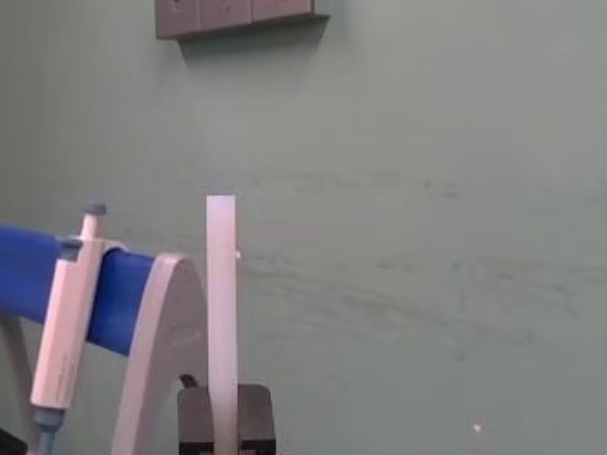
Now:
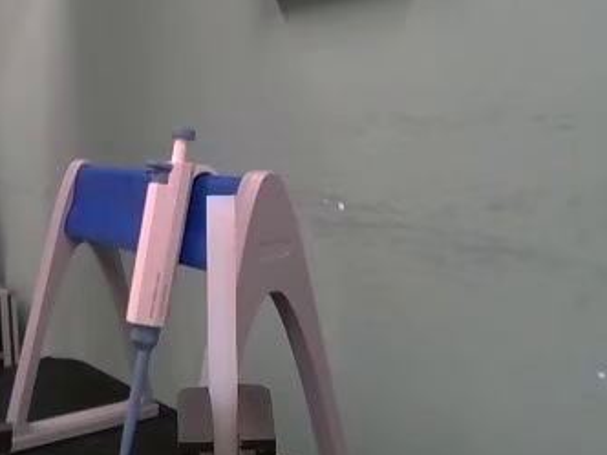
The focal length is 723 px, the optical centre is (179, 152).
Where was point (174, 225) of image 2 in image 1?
[83, 305]
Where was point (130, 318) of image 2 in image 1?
[35, 400]
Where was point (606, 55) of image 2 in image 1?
[488, 132]
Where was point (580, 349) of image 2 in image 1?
[458, 404]
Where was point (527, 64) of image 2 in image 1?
[418, 133]
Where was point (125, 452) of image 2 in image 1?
out of view
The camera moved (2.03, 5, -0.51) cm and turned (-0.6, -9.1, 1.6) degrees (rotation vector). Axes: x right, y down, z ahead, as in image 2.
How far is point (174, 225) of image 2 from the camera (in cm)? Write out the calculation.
In image 1: (83, 305)
Lens distortion: small
Without the rotation = (83, 305) rotated by (0.6, 9.1, -1.6) degrees = (203, 297)
Disparity in y = 297 - 225 = 72 px
Pixels from centre = 297 - 152 = 145 px
Depth = (focal length * move down - pixels from centre * move ahead) / disparity = (723 * 5 - 145 * (-0.51)) / 72 = (3615 - (-73.95)) / 72 = 3688.95 / 72 = 51.2 cm
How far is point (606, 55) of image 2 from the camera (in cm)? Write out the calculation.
In image 1: (488, 132)
Lens distortion: small
Without the rotation = (488, 132) rotated by (0.6, 9.1, -1.6) degrees = (634, 111)
Disparity in y = 111 - 55 = 56 px
Pixels from centre = 111 - 152 = -41 px
Depth = (focal length * move down - pixels from centre * move ahead) / disparity = (723 * 5 - (-41) * (-0.51)) / 56 = (3615 - 20.91) / 56 = 3594.09 / 56 = 64.2 cm
